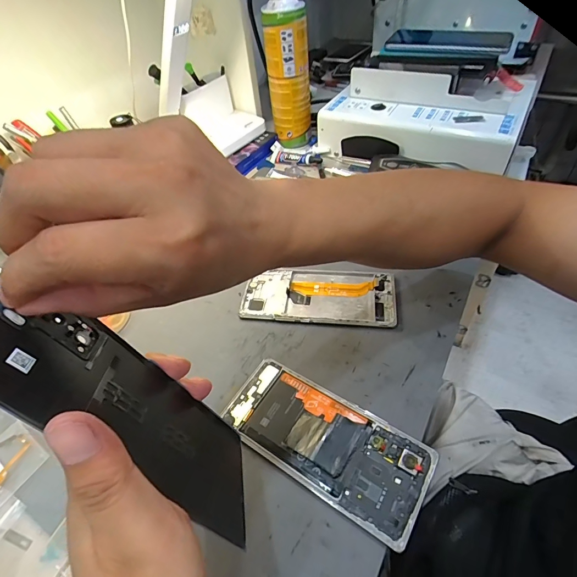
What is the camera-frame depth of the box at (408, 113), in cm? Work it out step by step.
Edges: (319, 111), (521, 131)
Physical span parallel to the image plane: about 29.6 cm
Span in the image = sqrt((521 - 319)^2 + (131 - 111)^2) = 203 px
Focal length: about 350 px
Depth = focal length * physical span / span in the image = 350 * 29.6 / 203 = 51.0 cm
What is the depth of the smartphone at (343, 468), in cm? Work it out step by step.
Edges: (243, 384), (420, 509)
Physical span parallel to the image plane: about 16.9 cm
Span in the image = sqrt((420 - 243)^2 + (509 - 384)^2) = 217 px
Depth = focal length * physical span / span in the image = 350 * 16.9 / 217 = 27.3 cm
